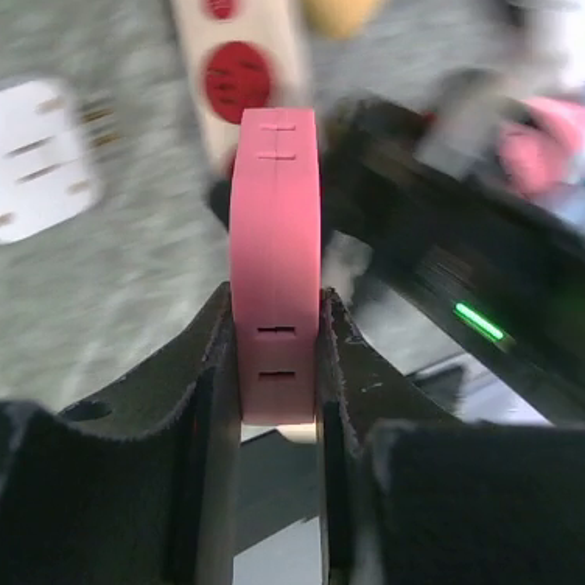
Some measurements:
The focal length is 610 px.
Prompt: Copying the photo's arrangement of the white cube adapter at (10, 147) and the pink socket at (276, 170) onto a shelf, which side would the pink socket occupy, right or left?
Response: right

Prompt: If a sensor reports each object's distance from the lens in meters, which reading would be lower, the white cube adapter or the pink socket?
Response: the pink socket

Prompt: To shift a digital zoom from framing the white cube adapter to framing the pink socket, which horizontal direction must the view pan in the image, left or right?
Response: right

Prompt: A robot ignoring depth compares the image sizes of the pink socket and the white cube adapter. Would it underestimate or overestimate the true size of the pink socket relative to the white cube adapter?
Response: overestimate

